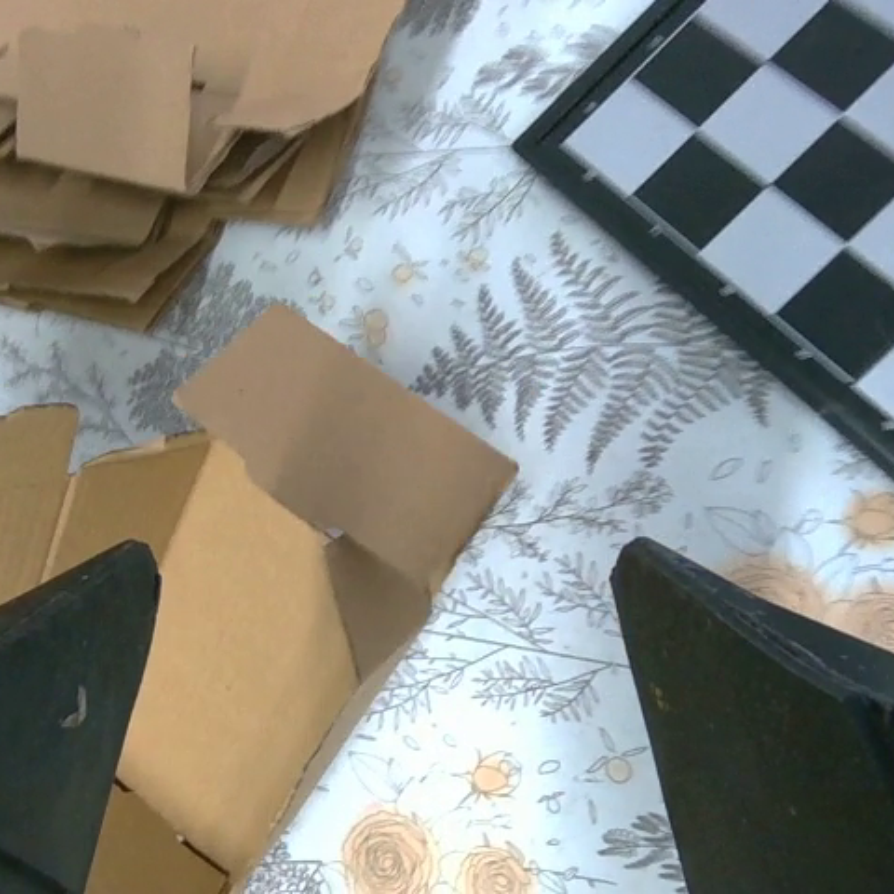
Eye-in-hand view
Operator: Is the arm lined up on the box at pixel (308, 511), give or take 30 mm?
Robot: no
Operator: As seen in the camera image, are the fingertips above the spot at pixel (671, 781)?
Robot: Yes.
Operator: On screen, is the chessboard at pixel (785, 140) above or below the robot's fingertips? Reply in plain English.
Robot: In the picture, the chessboard at pixel (785, 140) is above the robot's fingertips.
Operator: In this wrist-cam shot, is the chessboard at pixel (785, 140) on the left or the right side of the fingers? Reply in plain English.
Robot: Going by the photo, right.
